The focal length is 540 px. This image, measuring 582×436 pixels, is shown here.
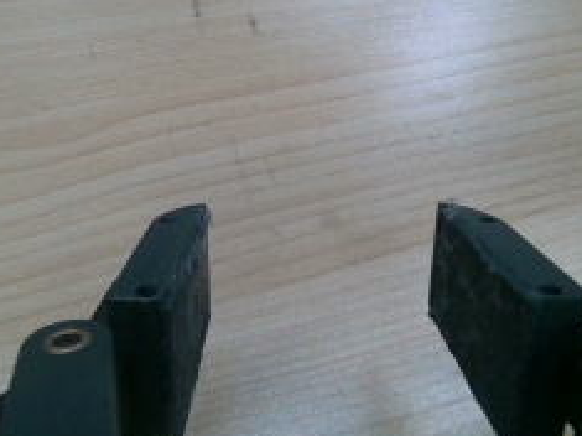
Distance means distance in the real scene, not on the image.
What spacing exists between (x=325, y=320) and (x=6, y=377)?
0.079 meters

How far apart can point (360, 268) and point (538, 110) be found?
0.094 meters

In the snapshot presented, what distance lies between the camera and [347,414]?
0.123 metres

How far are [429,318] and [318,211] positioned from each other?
0.044 m

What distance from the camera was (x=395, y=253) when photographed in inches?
5.94

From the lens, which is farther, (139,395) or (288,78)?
(288,78)

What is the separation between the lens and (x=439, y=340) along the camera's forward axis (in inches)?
5.34

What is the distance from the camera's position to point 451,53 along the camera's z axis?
208mm

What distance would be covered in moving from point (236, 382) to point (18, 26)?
17.3cm

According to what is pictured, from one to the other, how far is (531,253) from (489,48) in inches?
5.98

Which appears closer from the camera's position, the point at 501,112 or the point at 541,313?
the point at 541,313

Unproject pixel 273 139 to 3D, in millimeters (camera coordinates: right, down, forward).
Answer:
(-6, -26, 176)

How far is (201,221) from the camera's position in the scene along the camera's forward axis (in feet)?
0.317

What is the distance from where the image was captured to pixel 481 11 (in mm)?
226

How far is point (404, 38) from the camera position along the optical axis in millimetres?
213

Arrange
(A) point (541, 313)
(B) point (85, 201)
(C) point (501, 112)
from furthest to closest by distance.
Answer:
(C) point (501, 112) > (B) point (85, 201) > (A) point (541, 313)

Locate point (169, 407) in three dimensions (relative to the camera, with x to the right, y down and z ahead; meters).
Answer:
(-0.017, 0.027, 0.075)

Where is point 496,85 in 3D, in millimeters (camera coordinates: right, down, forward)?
(74, -48, 197)

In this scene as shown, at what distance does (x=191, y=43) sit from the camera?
20.7cm

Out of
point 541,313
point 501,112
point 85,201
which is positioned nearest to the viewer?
point 541,313

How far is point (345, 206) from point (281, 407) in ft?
0.205

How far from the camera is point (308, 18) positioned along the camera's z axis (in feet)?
0.718
